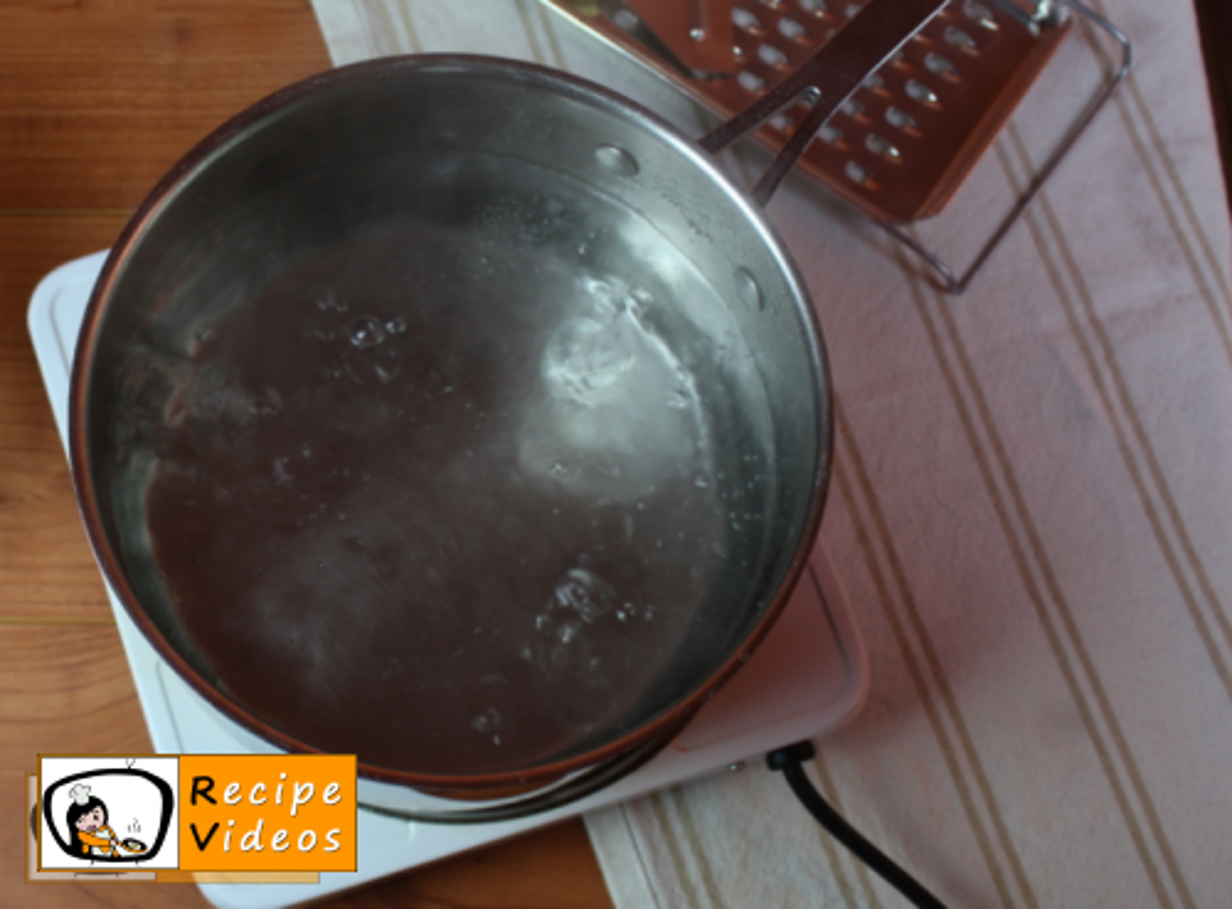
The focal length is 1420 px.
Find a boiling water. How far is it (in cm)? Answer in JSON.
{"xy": [462, 476], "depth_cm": 42.1}
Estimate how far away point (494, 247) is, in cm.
44.1
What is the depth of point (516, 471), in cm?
42.4
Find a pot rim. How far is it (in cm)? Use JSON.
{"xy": [225, 144], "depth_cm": 37.1}
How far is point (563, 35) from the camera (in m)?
0.484
